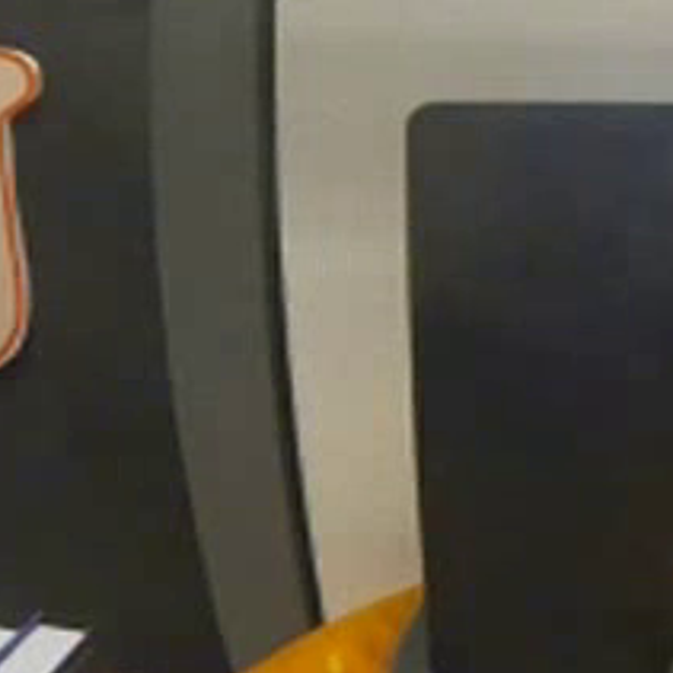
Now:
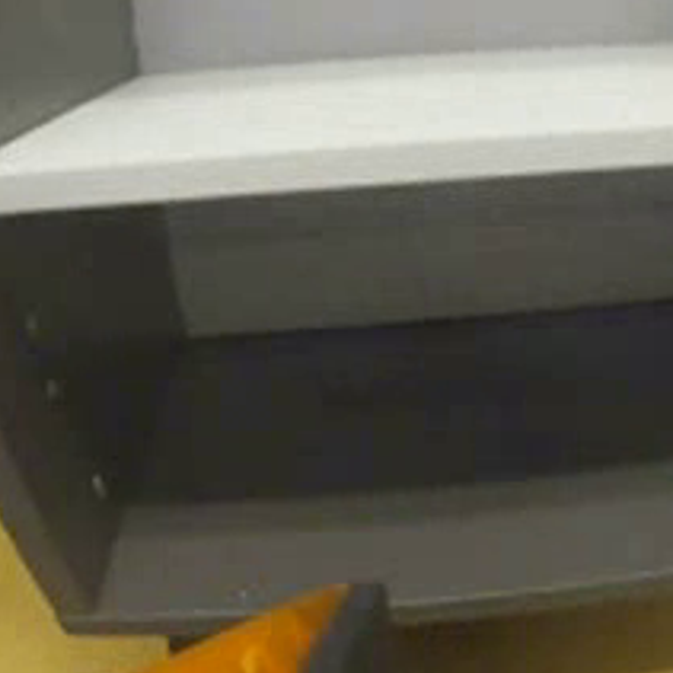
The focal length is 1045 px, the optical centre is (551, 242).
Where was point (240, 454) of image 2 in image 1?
out of view
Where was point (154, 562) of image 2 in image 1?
out of view
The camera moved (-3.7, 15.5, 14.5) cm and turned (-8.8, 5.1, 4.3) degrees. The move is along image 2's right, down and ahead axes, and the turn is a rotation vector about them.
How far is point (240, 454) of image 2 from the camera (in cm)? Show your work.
Same point in image 1: out of view, so can't triangulate
Depth ≈ 46.8 cm
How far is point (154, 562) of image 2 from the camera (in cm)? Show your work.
Same point in image 1: out of view, so can't triangulate
Depth ≈ 38.0 cm
